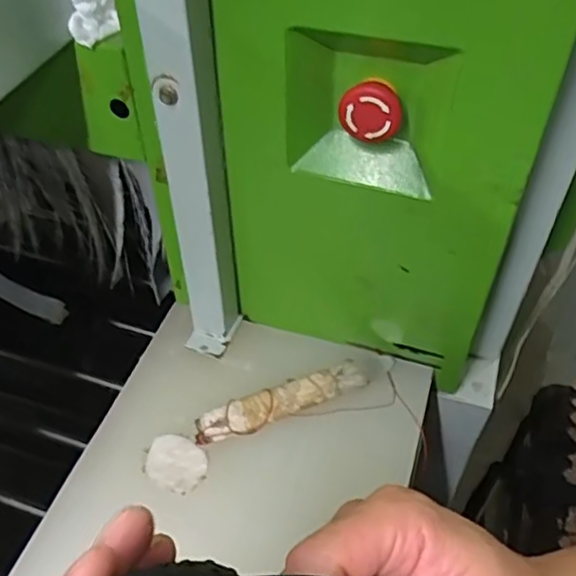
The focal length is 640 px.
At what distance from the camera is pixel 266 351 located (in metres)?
0.539

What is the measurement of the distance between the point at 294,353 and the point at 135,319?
0.180m

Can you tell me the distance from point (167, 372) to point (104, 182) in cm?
17.0

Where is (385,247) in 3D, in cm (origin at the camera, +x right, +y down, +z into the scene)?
(6.9, -2.9, 45.4)

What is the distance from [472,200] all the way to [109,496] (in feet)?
1.030

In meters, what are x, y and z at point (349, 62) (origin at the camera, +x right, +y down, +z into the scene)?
(0.037, -0.136, 0.388)

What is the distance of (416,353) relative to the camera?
52.3 centimetres

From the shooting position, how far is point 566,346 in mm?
1416

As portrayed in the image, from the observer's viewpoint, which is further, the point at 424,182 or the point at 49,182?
the point at 49,182

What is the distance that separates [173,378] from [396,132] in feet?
0.873

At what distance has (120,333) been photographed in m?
0.639

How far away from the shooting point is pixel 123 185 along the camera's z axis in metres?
0.540

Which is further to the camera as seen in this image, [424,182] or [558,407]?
[558,407]

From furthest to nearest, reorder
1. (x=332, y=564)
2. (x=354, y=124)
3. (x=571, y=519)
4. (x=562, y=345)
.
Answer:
(x=562, y=345) > (x=571, y=519) > (x=354, y=124) > (x=332, y=564)

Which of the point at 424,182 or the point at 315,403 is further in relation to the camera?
the point at 315,403

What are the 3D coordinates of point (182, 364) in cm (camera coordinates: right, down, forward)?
(-8.8, 6.4, 53.2)

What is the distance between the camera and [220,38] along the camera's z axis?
0.374 meters

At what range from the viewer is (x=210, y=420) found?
480 mm

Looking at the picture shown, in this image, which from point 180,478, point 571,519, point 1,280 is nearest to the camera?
point 180,478

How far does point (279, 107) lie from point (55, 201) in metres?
0.264

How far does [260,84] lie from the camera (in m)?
0.385

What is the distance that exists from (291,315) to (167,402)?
0.412 feet

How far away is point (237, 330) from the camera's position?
0.559 m
